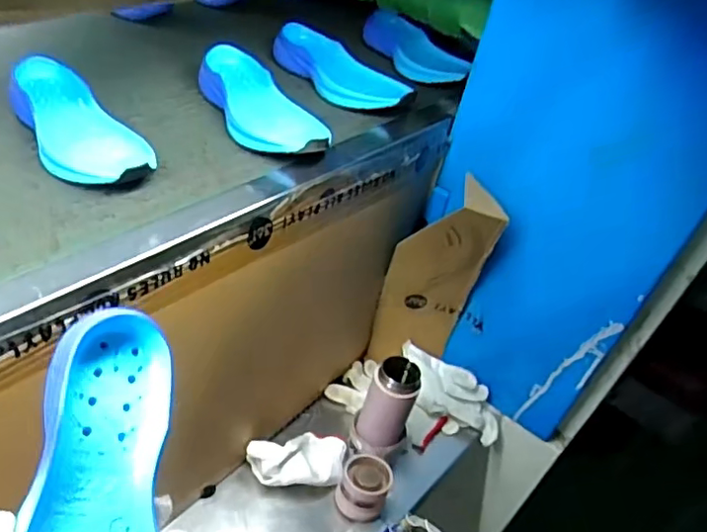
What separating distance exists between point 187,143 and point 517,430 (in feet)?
2.259

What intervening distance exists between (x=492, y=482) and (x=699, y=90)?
691 millimetres

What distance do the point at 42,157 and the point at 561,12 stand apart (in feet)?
1.927

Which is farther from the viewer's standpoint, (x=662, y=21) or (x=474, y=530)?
(x=474, y=530)

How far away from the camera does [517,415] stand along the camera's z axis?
0.975 m

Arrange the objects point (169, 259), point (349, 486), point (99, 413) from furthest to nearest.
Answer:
point (349, 486)
point (169, 259)
point (99, 413)

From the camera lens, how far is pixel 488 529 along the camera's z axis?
1.107m

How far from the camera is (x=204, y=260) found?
54.3cm

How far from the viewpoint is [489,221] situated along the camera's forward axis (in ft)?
2.574

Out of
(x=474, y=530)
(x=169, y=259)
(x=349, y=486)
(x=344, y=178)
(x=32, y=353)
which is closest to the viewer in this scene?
(x=32, y=353)

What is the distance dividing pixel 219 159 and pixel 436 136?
0.309 metres

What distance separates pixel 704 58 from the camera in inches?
26.62

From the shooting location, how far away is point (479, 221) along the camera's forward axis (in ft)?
2.579

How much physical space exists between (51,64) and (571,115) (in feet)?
2.031

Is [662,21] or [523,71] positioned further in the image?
[523,71]

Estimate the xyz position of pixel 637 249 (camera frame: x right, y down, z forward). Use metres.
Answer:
(0.340, -0.014, 0.774)

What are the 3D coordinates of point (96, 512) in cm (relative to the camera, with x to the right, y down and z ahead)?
(-16.0, 15.3, 33.5)

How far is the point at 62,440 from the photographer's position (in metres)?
0.336

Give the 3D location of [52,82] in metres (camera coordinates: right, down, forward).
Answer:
(-0.339, -0.204, 0.659)

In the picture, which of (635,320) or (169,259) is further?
(635,320)

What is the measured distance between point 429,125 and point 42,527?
0.675 meters

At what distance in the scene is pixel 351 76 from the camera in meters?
0.839

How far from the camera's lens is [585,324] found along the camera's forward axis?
0.839 meters
